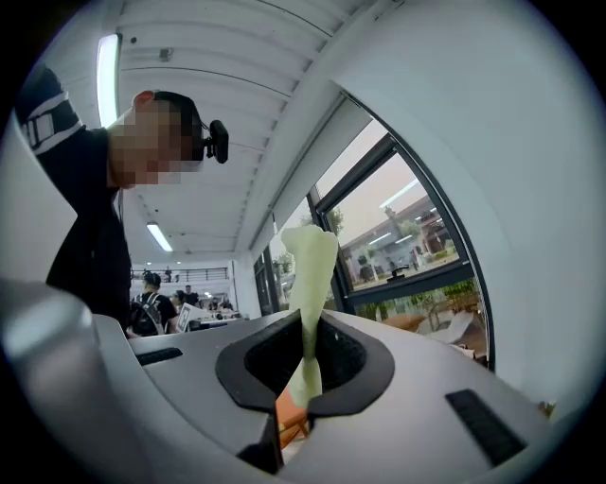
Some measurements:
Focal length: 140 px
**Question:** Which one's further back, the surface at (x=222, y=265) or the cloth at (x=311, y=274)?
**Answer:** the surface at (x=222, y=265)

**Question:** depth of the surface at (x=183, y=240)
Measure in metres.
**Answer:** 2.750 m

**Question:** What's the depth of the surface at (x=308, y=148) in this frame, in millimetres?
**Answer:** 1340 mm

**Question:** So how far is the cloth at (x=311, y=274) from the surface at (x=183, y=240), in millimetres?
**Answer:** 4016 mm

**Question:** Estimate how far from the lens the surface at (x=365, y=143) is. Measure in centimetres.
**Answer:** 87.2 cm

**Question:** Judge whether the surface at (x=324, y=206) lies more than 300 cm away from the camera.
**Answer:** no

